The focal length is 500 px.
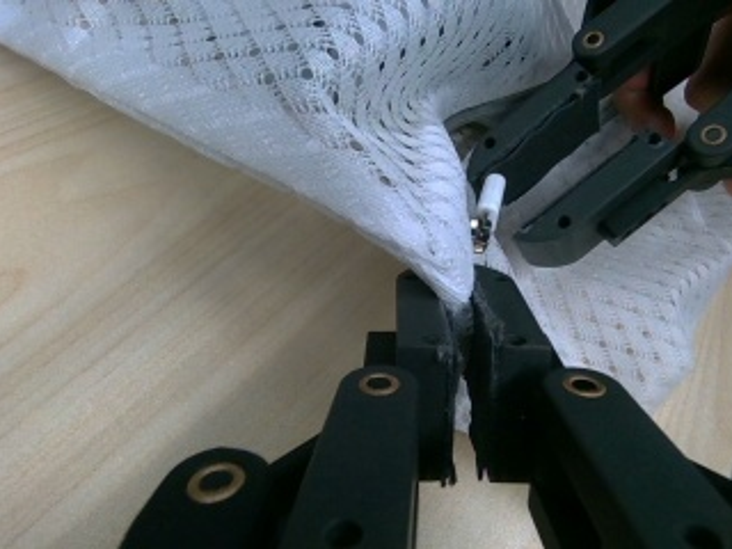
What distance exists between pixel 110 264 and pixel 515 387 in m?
0.104

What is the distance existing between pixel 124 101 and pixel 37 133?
0.028 meters

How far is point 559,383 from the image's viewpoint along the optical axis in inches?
2.65

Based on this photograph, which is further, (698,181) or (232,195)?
(232,195)

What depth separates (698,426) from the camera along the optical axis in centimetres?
13.8

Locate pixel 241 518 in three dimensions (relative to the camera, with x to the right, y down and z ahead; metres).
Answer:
(-0.013, 0.025, 0.052)

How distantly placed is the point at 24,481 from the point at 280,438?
4.9 cm

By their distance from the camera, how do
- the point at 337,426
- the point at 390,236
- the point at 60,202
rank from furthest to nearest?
the point at 60,202
the point at 390,236
the point at 337,426

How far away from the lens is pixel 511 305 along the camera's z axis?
85 mm

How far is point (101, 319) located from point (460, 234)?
8.6 centimetres

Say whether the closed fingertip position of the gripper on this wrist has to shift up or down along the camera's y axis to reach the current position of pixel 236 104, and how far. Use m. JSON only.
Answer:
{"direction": "up", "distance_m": 0.049}

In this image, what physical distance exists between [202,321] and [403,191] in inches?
2.49

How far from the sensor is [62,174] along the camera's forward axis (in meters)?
0.138

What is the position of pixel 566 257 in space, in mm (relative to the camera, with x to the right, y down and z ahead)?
(52, -4, 124)

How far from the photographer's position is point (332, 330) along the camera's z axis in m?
0.131

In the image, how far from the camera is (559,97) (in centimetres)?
13.3

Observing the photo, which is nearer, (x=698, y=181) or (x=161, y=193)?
(x=698, y=181)

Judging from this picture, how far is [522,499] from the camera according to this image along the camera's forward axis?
119 mm

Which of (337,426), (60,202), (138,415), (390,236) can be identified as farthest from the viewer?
(60,202)

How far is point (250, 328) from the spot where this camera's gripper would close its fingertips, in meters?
0.050

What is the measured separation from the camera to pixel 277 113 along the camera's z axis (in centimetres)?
10.6

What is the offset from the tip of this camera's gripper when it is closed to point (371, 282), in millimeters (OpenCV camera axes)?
(-17, -5, 28)

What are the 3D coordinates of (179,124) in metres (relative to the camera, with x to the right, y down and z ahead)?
(-0.046, -0.038, 0.128)

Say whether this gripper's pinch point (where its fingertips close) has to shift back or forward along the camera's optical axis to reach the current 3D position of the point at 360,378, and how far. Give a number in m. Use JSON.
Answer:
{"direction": "back", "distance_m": 0.042}

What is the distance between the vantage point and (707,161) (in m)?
0.109

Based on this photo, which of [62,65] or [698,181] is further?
[62,65]

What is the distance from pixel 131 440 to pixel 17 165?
0.080 meters
